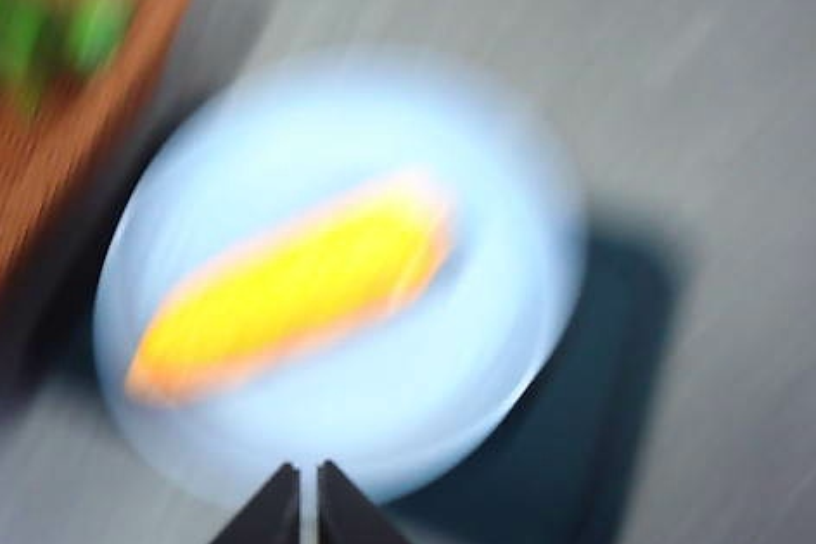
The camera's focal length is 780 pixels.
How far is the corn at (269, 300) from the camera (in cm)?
32.4
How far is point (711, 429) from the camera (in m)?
0.309
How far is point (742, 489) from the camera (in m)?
0.296
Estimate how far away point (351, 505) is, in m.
0.102
